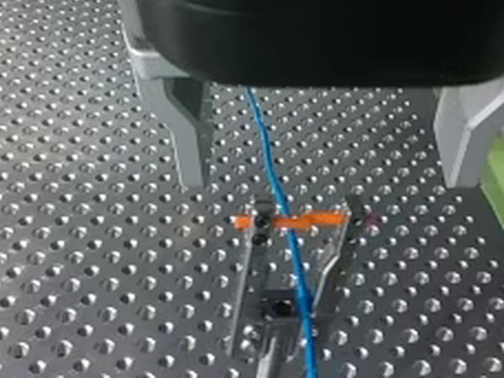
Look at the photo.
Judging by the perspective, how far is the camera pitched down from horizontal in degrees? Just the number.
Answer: 40
